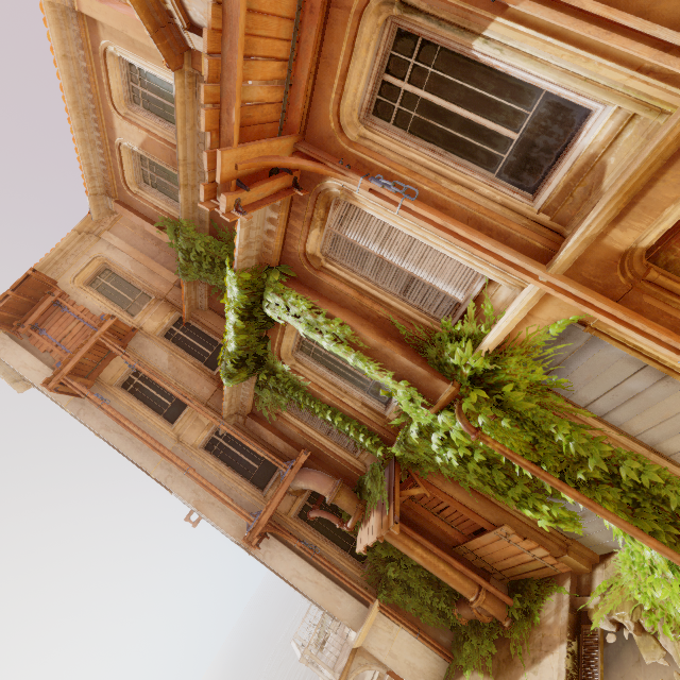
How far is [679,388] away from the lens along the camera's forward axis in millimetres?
4676

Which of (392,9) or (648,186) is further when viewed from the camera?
(392,9)

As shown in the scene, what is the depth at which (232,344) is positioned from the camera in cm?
755

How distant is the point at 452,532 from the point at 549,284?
24.0 ft

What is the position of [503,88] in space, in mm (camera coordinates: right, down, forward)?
(1939, -2988, 4043)

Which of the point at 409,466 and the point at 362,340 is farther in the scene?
the point at 409,466

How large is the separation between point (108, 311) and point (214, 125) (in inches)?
449

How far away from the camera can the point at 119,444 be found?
36.3ft

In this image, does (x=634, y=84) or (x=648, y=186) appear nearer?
(x=634, y=84)

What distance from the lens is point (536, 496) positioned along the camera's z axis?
6.29 metres

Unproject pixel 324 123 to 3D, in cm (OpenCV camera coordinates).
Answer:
(-22, -304, 479)

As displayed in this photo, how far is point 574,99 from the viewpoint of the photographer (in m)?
3.72

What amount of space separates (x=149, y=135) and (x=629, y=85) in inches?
415

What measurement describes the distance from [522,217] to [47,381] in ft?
41.9

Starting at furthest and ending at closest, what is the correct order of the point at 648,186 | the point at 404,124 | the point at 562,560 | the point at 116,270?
1. the point at 116,270
2. the point at 562,560
3. the point at 404,124
4. the point at 648,186

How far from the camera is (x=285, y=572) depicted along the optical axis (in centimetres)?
1000

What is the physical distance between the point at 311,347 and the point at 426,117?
5167mm

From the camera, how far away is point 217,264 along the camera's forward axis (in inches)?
406

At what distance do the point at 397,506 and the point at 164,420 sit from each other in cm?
866

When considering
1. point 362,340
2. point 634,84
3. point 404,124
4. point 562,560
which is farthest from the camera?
point 562,560

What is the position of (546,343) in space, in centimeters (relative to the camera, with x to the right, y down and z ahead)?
(311, 6, 511)

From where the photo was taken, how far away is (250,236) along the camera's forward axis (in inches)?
239

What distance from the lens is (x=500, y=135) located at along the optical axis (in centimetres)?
429
